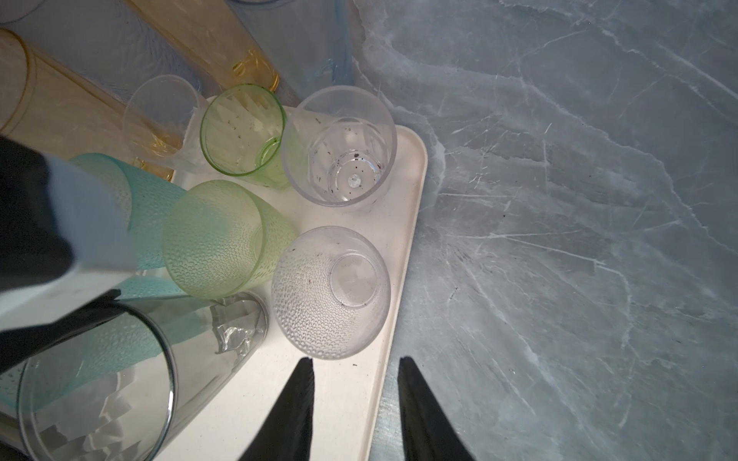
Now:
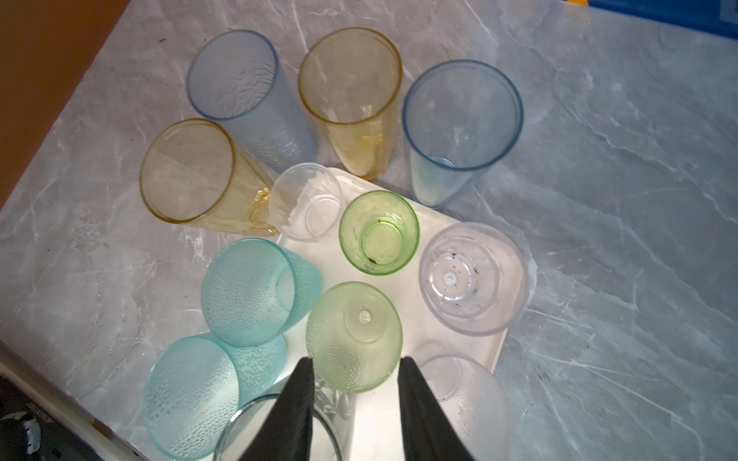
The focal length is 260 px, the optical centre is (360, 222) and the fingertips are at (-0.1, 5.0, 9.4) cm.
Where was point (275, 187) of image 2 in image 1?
[128, 110]
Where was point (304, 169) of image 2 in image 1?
[161, 86]
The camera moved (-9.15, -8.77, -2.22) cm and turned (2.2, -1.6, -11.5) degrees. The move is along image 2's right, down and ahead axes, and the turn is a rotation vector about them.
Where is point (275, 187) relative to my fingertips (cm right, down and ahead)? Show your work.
Match in image 1: (128, 110)
Lens distortion: small
Without the rotation = (128, 110) rotated by (-2.2, 1.6, 11.5) degrees = (169, 83)
Parallax in x = 169 - 275 = -106 px
Pixels from centre = 169 - 360 = -191 px
Depth = (focal length · move right - pixels from centre · move ahead) / parallax = (260 · (-9.15) - (-191) · (-2.22)) / (-106) = (-2379 - 424.02) / (-106) = -2803.02 / (-106) = 26.4 cm
Right of the camera ≈ -8.6 cm
Down from the camera ≈ -3.3 cm
Offset = (right, down, depth) - fingertips = (-8.6, -3.3, 26.4) - (-0.1, 5.0, 9.4) = (-8.5, -8.3, 17.0) cm
If I closed now, would that point be between the fingertips? no
